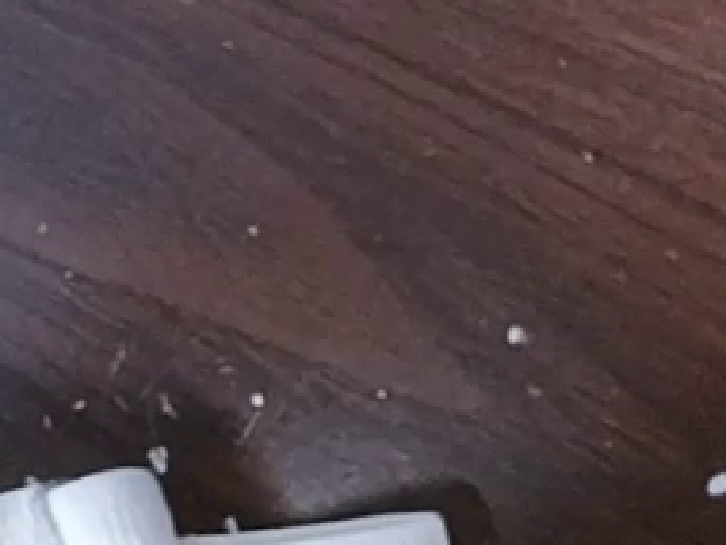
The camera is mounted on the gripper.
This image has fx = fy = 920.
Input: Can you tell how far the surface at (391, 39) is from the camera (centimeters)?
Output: 10.8cm
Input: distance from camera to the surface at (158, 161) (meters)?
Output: 0.122m
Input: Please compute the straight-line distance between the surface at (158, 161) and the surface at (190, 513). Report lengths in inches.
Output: 1.9in
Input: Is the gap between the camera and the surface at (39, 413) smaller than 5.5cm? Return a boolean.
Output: false
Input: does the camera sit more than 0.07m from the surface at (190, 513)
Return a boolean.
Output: true
